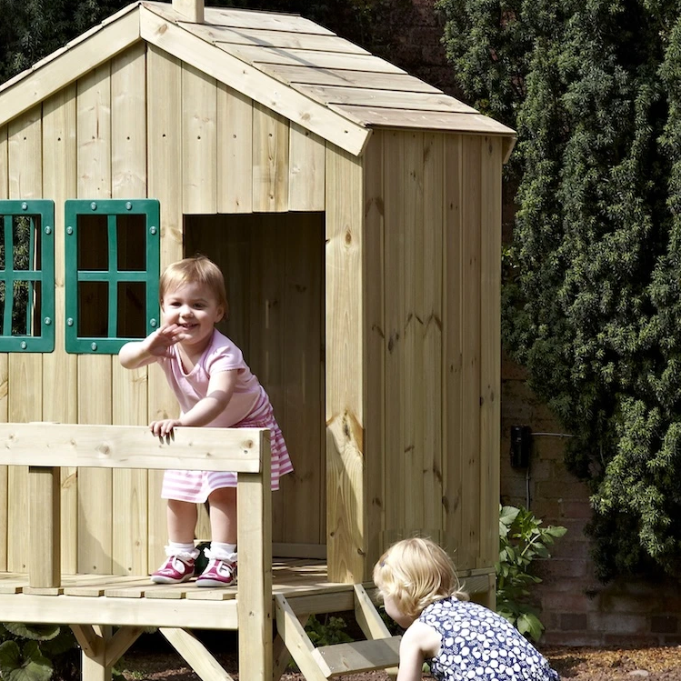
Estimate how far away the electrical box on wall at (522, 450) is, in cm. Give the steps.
Opposite edges: (521, 425), (521, 469)
Actual span ≈ 28.9 cm
Span in the image = 469 − 425 = 44 px
Focal length ≈ 1840 px
Depth = focal length × actual span / span in the image = 1840 × 28.9 / 44 = 1208.5 cm
